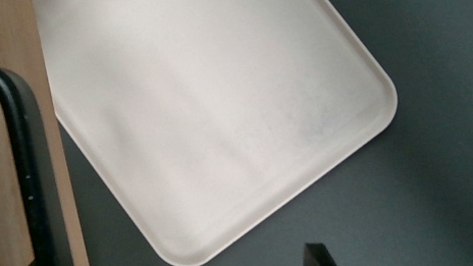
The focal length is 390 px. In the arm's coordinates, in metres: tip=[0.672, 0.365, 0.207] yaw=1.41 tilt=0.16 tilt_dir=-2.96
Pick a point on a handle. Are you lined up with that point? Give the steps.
Handle: pixel (31, 166)
Spot straight below the gripper: (213, 176)
Error right in the picture ≈ -0.040 m
Error up in the picture ≈ 0.037 m
Picture right, in the arm's axes = (cos(yaw), sin(yaw)) = (cos(1.41), sin(1.41)) = (0.160, 0.987)
Picture up, in the arm's axes = (-sin(yaw), cos(yaw)) = (-0.987, 0.160)
Move = error right × picture right + error up × picture up = -0.040 × (0.160, 0.987) + 0.037 × (-0.987, 0.160) = (-0.043, -0.034) m
Target = tip + move = (0.672, 0.365) + (-0.043, -0.034) = (0.629, 0.331) m
Length of the move = √((-0.043)² + (-0.034)²) = 0.055 m
Lined up (within 0.02 m)? 0.055 ≥ 0.02, so no
